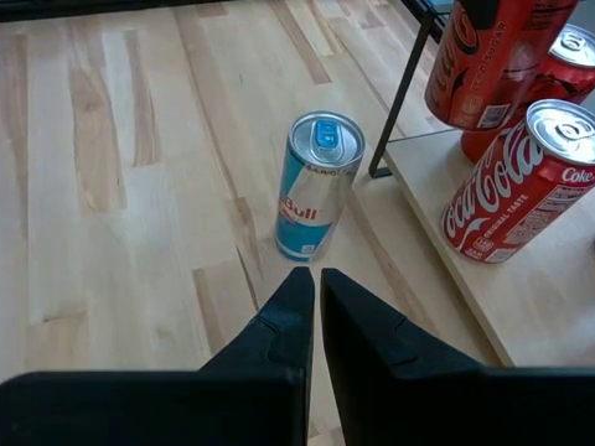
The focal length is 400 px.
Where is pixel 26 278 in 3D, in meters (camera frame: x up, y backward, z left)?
(-0.046, -0.327, 0.227)

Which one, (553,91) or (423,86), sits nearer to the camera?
(553,91)

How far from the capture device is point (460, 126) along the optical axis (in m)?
0.292

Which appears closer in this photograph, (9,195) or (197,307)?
(197,307)

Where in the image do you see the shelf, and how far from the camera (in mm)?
(475,285), 323 mm

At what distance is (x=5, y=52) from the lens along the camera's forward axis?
1.543ft

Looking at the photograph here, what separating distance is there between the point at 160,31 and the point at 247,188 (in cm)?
28.5

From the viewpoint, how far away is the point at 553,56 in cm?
29.4

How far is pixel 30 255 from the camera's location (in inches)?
13.32

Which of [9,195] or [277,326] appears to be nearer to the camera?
[277,326]

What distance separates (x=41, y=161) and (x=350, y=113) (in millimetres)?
339

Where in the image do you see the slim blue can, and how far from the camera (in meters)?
(314, 186), 0.274 meters

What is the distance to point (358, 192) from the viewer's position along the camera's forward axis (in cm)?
41.8

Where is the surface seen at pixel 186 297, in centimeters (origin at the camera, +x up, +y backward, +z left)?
(-6.3, -33.6, 9.3)

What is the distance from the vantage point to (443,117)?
0.294m

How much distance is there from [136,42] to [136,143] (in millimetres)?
178

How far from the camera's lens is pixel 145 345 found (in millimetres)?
311

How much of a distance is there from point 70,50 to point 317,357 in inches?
18.51

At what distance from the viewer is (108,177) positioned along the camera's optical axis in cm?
39.1
